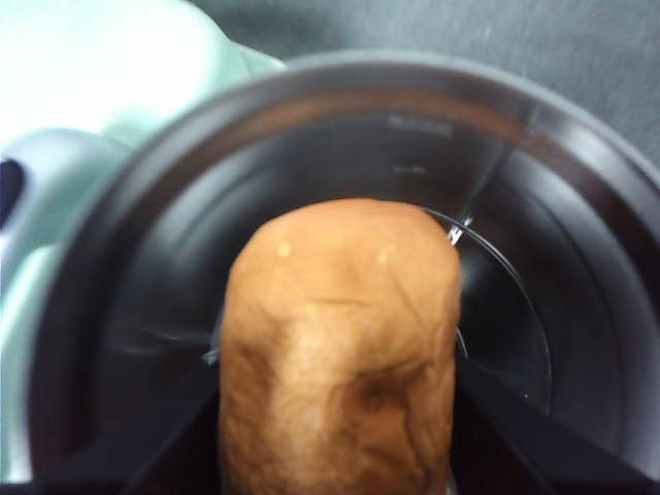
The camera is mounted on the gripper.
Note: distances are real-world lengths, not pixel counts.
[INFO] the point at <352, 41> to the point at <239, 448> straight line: 23cm
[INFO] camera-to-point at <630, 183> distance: 9cm
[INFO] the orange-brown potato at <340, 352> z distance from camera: 7cm
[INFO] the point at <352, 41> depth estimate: 26cm
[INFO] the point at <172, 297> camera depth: 13cm
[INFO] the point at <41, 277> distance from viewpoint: 15cm
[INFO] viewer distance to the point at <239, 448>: 8cm
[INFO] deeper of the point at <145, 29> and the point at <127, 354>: The point at <145, 29>
